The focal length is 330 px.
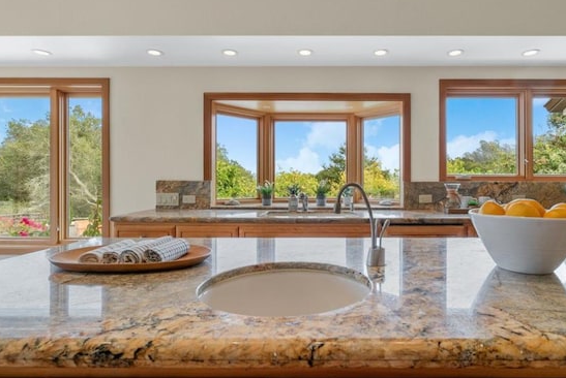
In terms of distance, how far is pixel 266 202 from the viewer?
3185 millimetres

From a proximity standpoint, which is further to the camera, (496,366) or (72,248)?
(72,248)

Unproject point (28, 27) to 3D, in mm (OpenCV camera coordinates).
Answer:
(-1772, -1129, 2355)

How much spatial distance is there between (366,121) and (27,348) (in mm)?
3181

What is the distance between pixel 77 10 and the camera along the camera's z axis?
2.34m

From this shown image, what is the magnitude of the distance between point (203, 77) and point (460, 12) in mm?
2151

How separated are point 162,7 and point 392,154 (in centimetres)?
229

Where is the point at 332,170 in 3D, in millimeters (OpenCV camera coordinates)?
(507, -183, 3300)

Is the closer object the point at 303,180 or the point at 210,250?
the point at 210,250

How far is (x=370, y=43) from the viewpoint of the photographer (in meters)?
2.41

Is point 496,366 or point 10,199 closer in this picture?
point 496,366

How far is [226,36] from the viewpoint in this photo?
2342 millimetres

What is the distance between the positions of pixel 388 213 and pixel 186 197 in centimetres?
182

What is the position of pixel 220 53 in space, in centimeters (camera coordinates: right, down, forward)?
(-50, -110, 267)

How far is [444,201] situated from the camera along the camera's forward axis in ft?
9.62

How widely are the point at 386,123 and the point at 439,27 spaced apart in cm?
107

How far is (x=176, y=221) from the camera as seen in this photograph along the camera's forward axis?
249cm

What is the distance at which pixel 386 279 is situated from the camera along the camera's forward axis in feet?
2.70

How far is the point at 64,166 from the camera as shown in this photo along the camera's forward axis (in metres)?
3.18

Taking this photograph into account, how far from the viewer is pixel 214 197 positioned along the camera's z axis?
3.16m

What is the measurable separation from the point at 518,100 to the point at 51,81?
14.2ft

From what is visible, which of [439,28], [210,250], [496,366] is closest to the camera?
[496,366]

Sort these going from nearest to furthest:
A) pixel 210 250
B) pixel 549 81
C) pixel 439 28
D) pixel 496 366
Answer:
pixel 496 366 → pixel 210 250 → pixel 439 28 → pixel 549 81
